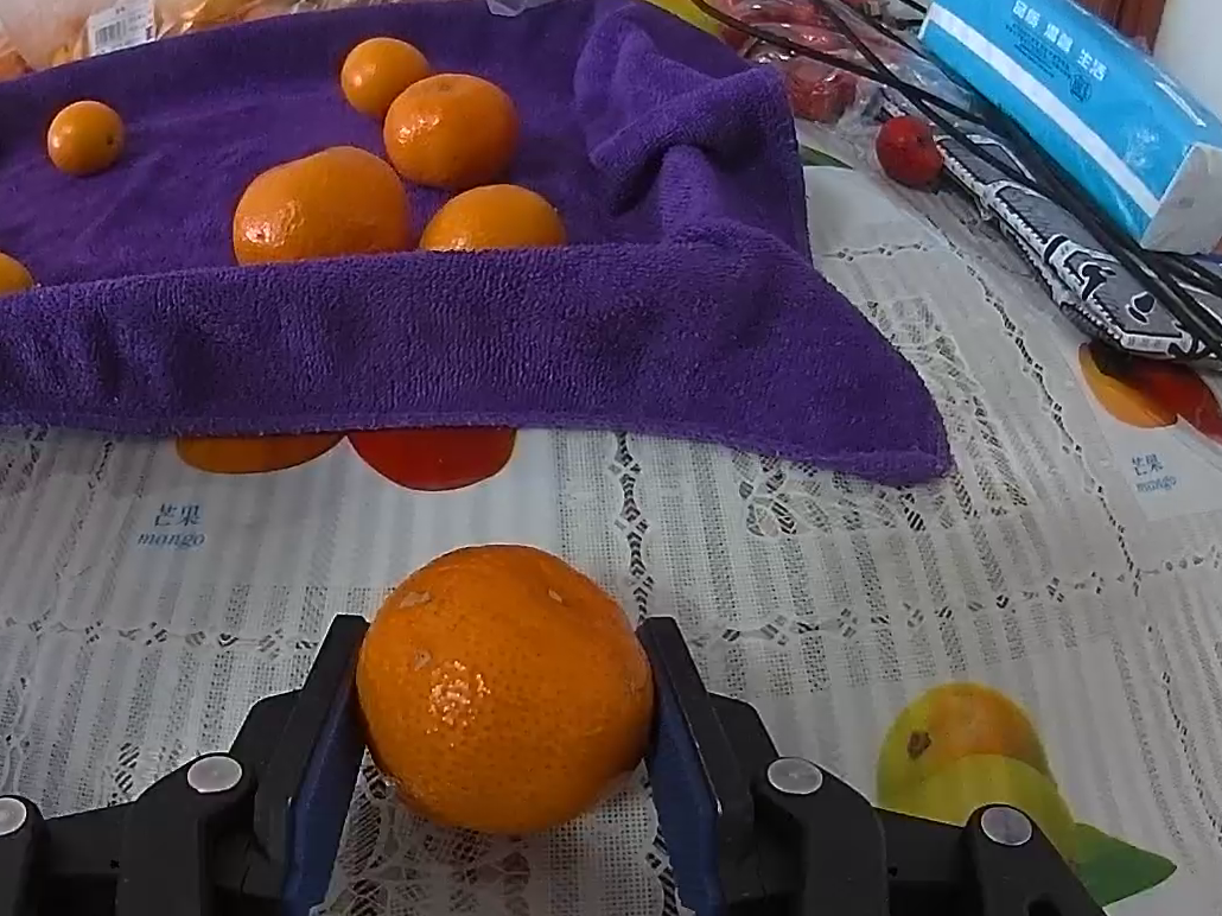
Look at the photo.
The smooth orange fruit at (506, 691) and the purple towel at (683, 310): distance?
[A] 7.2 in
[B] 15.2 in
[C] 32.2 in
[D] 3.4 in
[D]
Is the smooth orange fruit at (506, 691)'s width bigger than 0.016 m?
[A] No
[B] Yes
[B]
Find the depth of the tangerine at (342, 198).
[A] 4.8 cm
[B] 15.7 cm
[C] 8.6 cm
[B]
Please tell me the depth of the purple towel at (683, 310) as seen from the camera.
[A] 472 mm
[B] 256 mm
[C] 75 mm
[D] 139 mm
[D]
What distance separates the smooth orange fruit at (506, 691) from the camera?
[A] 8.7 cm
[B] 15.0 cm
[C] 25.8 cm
[A]
